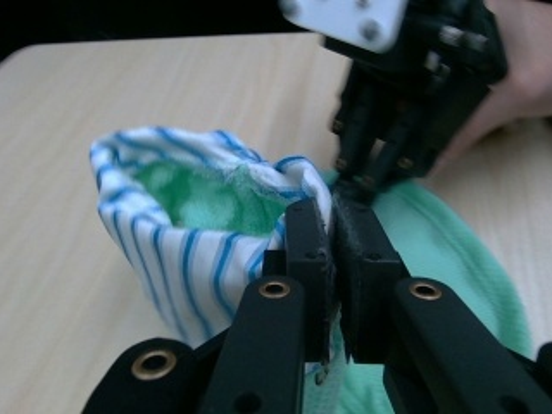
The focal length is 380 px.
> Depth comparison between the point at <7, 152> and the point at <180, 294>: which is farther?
the point at <7, 152>
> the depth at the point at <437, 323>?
0.060 m
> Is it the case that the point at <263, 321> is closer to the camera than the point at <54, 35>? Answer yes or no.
yes
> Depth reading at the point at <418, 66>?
0.152 m
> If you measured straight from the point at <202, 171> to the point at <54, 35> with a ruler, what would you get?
1.526 m
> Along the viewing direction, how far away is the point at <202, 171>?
0.157 m
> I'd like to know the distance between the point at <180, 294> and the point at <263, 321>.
0.081 m
